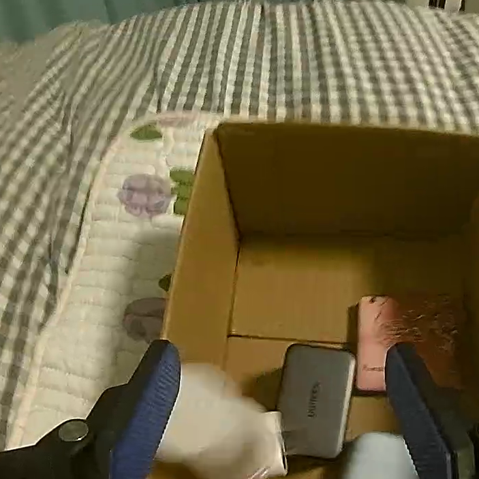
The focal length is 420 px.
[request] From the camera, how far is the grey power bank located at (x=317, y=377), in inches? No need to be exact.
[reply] 9 in
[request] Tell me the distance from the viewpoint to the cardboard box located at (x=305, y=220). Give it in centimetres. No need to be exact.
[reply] 31 cm
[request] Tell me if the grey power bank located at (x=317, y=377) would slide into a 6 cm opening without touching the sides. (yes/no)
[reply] yes
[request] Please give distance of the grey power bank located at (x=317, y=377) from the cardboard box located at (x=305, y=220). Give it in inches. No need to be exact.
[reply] 5 in
